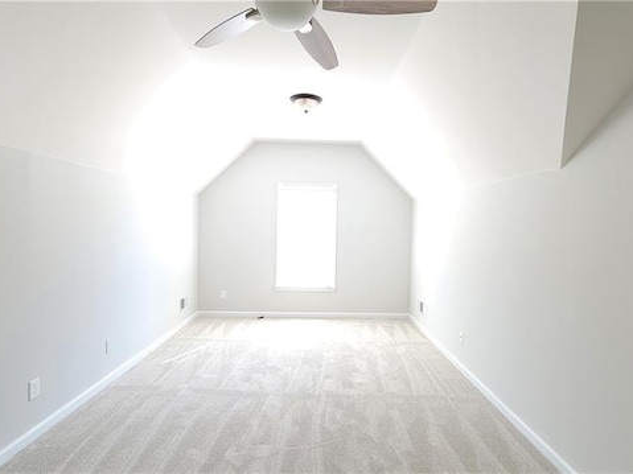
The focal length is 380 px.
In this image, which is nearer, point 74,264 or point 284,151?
point 74,264

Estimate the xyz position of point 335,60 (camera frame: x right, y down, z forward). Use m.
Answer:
(0.10, -0.96, 2.08)

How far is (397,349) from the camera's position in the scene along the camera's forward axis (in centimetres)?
424

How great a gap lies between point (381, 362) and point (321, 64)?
9.34 ft

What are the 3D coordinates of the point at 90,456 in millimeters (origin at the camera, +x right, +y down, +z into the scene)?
(-1284, 1251, 2242)

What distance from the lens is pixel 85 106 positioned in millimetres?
2377

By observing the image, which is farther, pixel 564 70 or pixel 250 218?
pixel 250 218

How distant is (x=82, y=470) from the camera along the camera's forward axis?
6.93ft

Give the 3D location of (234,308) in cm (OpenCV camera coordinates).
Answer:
(-122, 107, 579)

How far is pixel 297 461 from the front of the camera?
2181 millimetres

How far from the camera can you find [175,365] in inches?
146

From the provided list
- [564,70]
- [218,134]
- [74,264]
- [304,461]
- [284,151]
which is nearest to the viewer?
[564,70]

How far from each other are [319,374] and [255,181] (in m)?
3.21

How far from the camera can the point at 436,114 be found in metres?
2.89

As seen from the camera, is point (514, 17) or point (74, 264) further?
point (74, 264)

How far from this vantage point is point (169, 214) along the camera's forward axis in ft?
15.1

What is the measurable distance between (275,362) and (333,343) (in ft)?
2.87

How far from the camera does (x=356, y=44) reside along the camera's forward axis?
2562 mm

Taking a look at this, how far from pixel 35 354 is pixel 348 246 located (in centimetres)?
404

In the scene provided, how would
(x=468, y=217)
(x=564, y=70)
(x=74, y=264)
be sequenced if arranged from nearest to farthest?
(x=564, y=70) < (x=74, y=264) < (x=468, y=217)

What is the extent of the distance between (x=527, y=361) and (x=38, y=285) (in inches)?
123

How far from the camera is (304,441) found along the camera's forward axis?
2.37 metres

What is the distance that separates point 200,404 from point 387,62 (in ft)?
9.48
